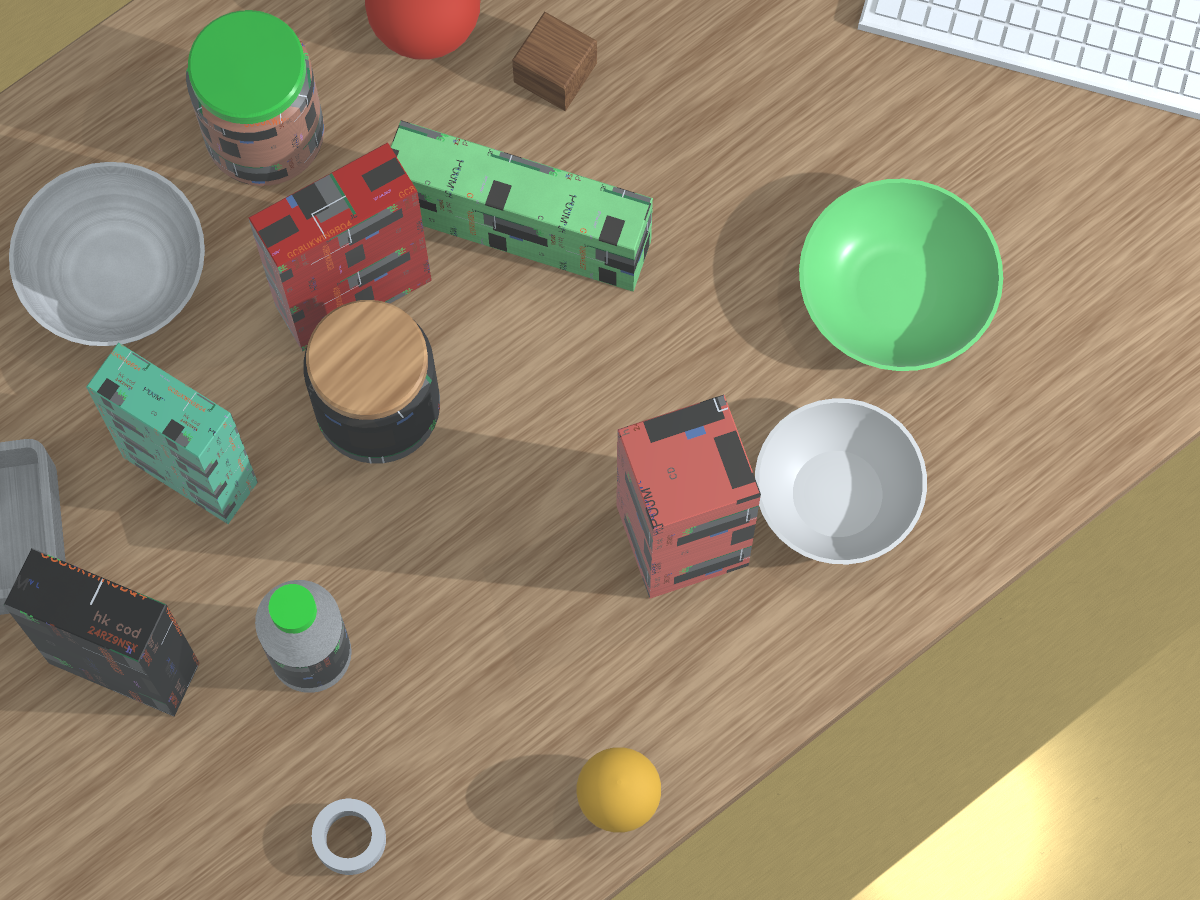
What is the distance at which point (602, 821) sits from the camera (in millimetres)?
2094

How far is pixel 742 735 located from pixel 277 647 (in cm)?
32.6

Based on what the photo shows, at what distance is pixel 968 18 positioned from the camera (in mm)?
2281

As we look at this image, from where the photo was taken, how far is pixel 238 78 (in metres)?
2.151

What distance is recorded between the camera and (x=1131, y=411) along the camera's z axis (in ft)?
7.268

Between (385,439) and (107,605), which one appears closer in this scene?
(107,605)

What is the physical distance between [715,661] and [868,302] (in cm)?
28.1

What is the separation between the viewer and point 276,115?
7.076ft

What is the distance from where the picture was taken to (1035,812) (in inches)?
114.35

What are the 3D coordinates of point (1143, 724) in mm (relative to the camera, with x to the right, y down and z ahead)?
(503, 254, 2927)

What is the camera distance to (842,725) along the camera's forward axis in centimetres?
292.8

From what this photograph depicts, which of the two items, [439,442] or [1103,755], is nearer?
[439,442]

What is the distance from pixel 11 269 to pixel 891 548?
25.20 inches

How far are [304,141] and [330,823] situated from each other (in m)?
0.477

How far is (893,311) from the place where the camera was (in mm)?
2232

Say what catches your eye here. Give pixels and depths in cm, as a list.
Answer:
- box [526, 206]: 216.7 cm

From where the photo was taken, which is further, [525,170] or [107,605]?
[525,170]

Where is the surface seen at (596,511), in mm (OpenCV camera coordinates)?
(-2, 43, 2196)
